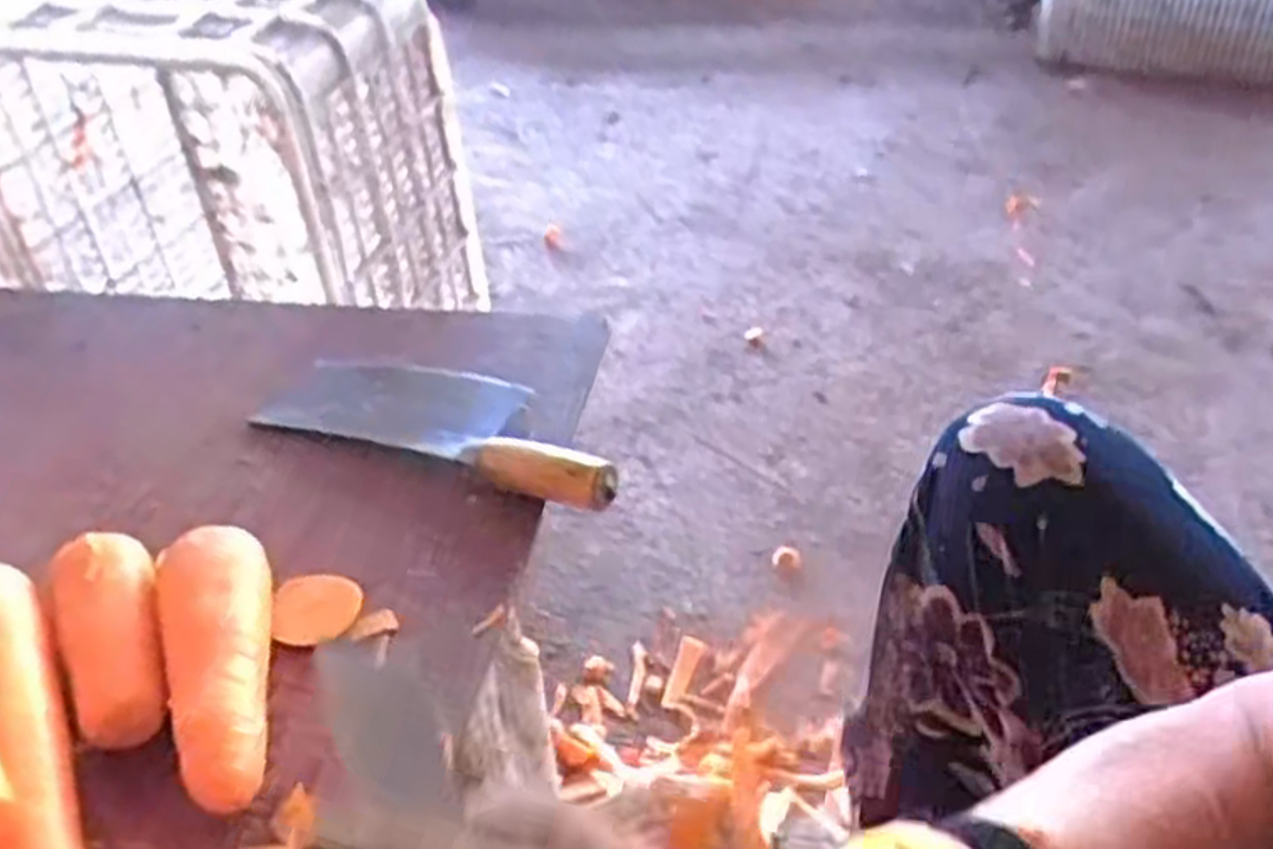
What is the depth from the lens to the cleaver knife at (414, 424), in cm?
71.2
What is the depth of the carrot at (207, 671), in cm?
55.4
